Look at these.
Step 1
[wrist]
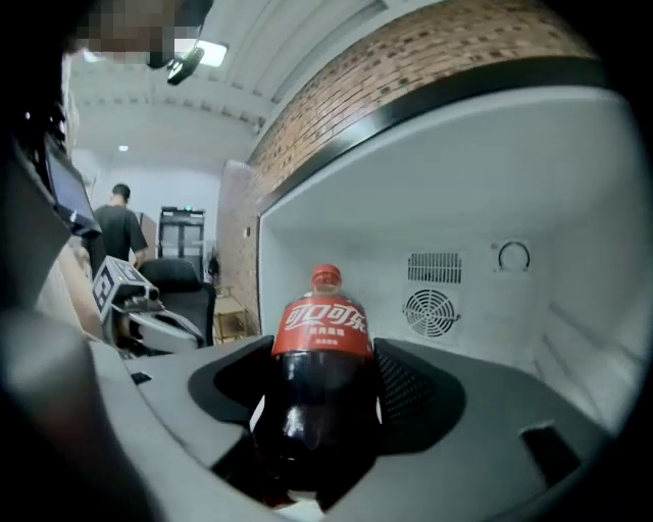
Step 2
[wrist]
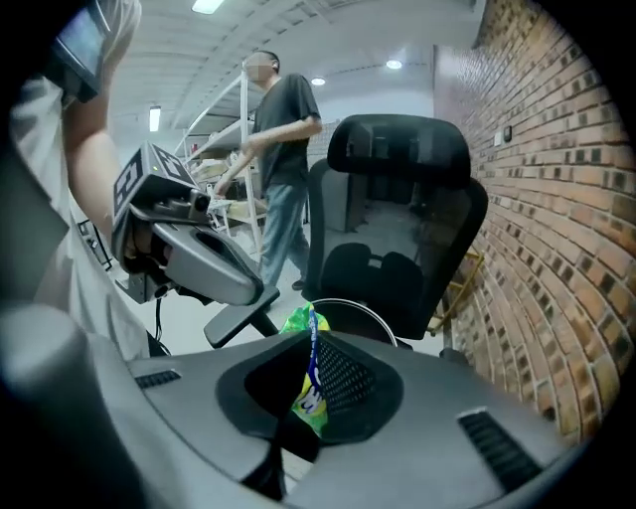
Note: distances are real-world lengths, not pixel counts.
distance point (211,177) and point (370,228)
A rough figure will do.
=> About 1772 mm
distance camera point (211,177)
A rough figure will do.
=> About 1324 mm
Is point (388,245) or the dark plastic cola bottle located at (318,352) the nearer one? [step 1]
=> The dark plastic cola bottle located at (318,352)
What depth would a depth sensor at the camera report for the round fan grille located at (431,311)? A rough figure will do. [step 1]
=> About 209 mm
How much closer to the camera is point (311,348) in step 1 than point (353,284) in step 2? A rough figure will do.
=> 391 mm
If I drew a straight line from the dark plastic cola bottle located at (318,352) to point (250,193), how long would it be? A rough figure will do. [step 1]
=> About 1770 mm
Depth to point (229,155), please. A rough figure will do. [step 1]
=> About 1558 mm
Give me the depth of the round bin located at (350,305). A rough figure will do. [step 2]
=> About 339 mm
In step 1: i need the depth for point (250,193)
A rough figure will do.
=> About 1461 mm
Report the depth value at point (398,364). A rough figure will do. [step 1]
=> About 71 mm
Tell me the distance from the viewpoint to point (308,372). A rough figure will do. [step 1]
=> About 76 mm
